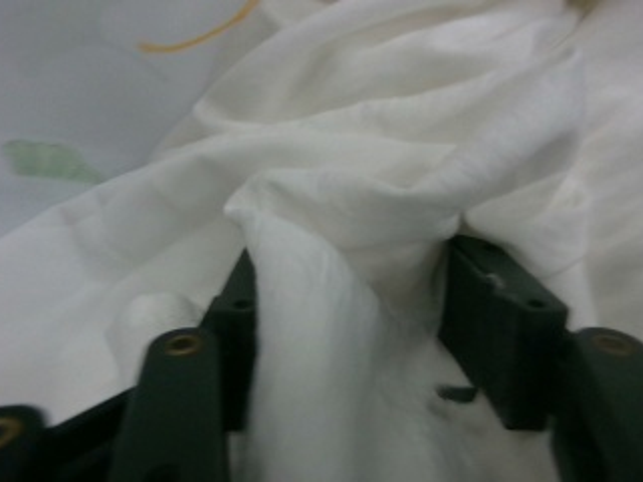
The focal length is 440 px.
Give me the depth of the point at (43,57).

0.17 m

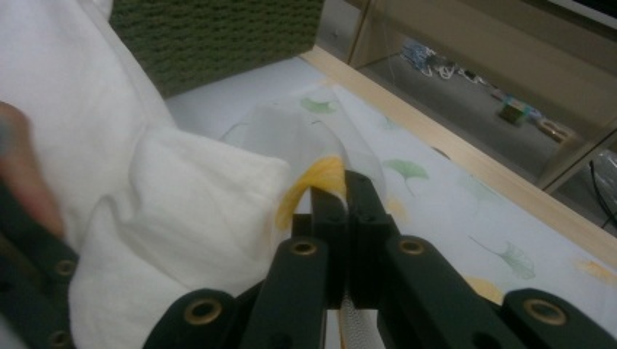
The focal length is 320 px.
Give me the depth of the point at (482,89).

2.25 m

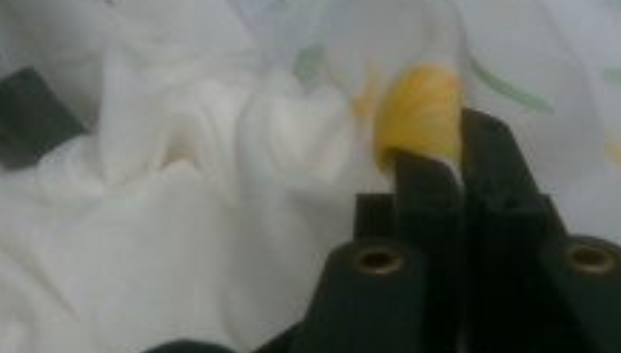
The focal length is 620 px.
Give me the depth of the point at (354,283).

0.07 m

